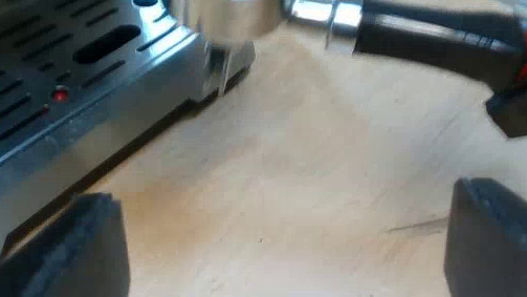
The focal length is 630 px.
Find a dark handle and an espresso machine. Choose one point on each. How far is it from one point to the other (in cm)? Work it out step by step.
Dark handle: at (479, 45), depth ≈ 26.4 cm
Espresso machine: at (58, 56), depth ≈ 41.9 cm
Gap across the image ≈ 22.6 cm
Depth gap = 41.9 − 26.4 = 15.5 cm
Total distance = √(gap across the image² + depth gap²) = √(22.6² + 15.5²) = 27.4 cm
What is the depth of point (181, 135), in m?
0.455
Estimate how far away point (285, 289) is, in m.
0.369
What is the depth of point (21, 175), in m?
0.347
